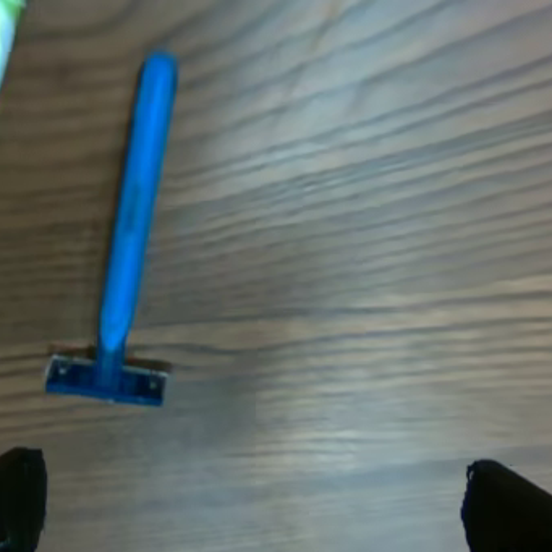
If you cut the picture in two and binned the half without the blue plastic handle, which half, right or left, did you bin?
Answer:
right
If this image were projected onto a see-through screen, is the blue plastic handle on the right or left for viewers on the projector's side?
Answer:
left
